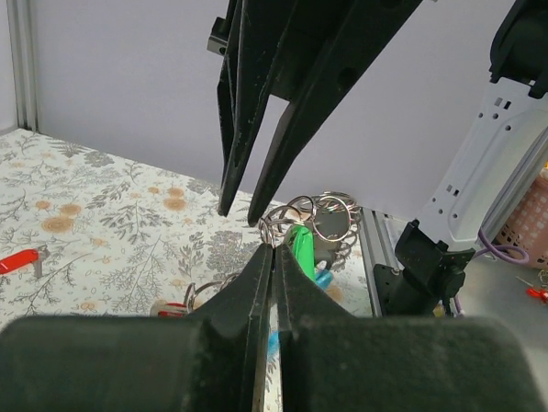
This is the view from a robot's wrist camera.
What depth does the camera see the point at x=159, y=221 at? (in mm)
Roughly 577 mm from the viewpoint.

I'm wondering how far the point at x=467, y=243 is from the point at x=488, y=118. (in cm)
Straight line: 14.9 cm.

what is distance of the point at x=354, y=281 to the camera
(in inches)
The camera is 22.5 in from the point at x=354, y=281.

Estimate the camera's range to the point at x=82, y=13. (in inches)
Somewhere near 26.2 in.

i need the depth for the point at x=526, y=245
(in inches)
Close to 29.0 in.

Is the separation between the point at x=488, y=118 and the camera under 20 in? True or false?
true

